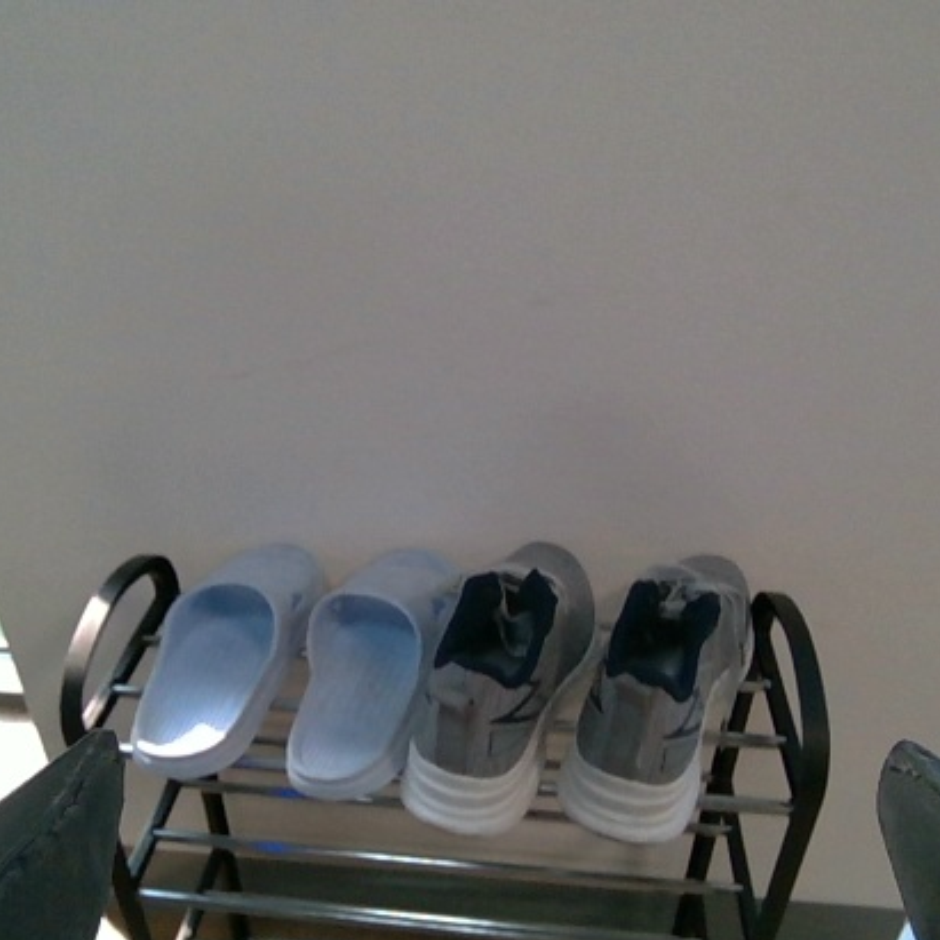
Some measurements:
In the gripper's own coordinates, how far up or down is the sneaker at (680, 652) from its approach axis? down 213 mm
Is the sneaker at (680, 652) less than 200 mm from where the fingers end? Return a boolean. false
